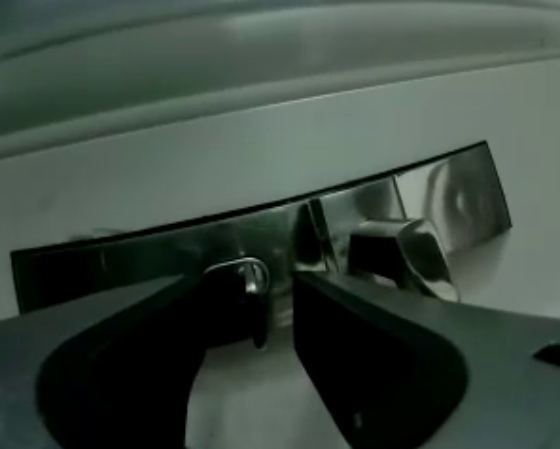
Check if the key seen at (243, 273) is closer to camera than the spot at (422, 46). yep
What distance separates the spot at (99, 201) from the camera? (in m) The camera sees the spot at (99, 201) at a depth of 0.140 m.
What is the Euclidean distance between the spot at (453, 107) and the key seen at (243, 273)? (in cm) Straight-line distance, the spot at (453, 107) to the key seen at (243, 273): 18.9 cm.
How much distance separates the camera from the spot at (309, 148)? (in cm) The range from the camera to the spot at (309, 148) is 16.4 cm.
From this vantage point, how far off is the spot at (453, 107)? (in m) The z-distance from the camera to the spot at (453, 107) is 0.189 m.
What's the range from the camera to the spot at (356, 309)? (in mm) The spot at (356, 309) lies at roughly 80 mm from the camera.
